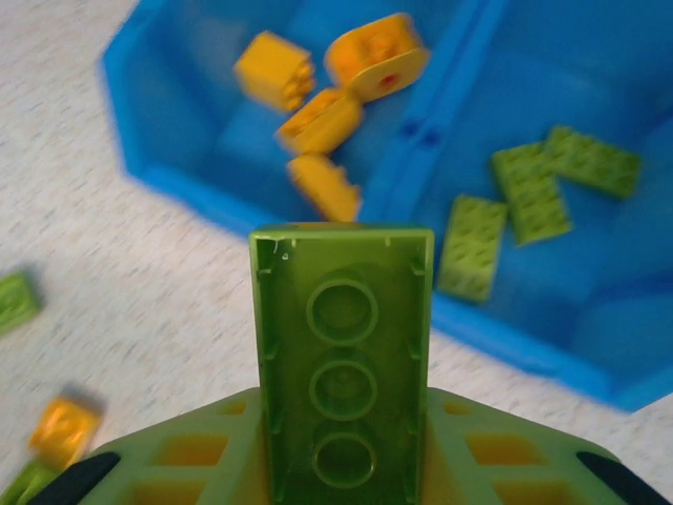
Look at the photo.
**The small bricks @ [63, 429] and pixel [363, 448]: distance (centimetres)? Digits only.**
25.7

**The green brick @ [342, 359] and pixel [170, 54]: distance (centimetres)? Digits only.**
21.2

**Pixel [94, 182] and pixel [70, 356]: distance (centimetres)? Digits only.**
12.5

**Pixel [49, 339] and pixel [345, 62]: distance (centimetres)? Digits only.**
27.5

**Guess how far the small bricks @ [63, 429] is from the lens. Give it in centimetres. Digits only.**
25.5

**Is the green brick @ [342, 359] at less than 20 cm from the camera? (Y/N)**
Y

